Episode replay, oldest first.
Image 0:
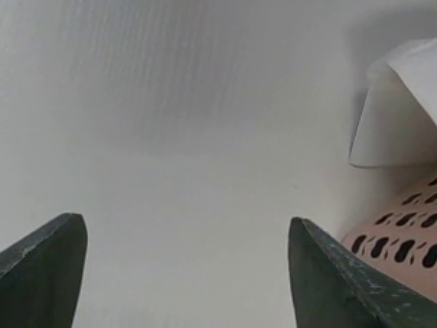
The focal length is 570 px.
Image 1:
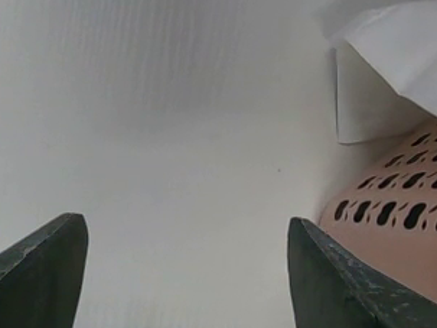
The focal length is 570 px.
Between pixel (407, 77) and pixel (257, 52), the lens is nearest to pixel (407, 77).
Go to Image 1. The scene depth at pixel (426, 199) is 10 inches.
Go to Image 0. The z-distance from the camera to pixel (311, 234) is 5 inches.
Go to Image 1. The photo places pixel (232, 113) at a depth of 13 inches.
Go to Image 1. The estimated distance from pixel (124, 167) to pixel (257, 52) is 4 inches.
